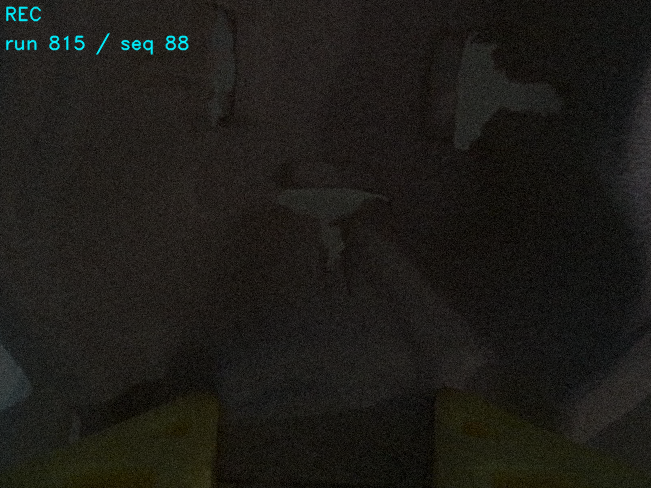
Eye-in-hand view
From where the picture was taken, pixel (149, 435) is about 7.8cm away.
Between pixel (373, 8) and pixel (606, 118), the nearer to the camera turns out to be pixel (606, 118).
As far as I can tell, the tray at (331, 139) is 12.4cm from the camera.
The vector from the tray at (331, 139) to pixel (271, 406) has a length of 5.6cm.
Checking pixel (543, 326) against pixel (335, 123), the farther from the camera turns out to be pixel (335, 123).
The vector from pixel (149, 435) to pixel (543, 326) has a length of 6.0cm.
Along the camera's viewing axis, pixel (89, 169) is 9.1cm out.
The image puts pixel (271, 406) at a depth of 9.1cm.
